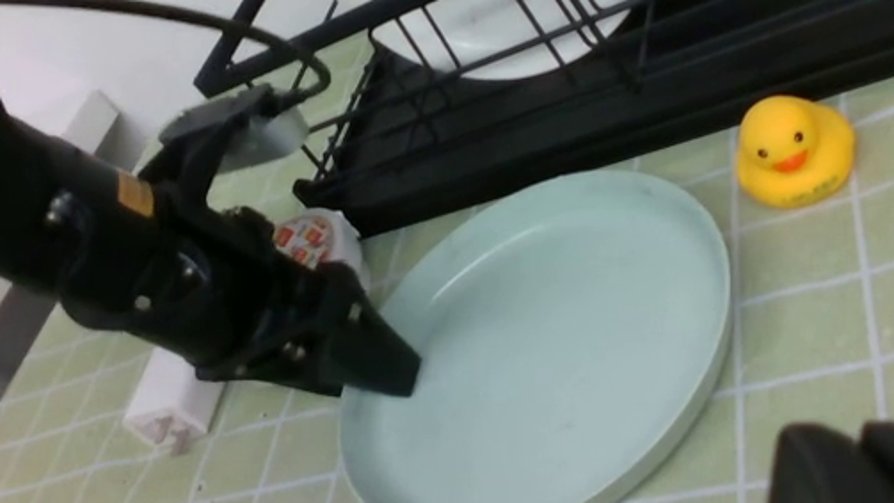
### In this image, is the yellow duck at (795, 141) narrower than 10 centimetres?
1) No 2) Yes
2) Yes

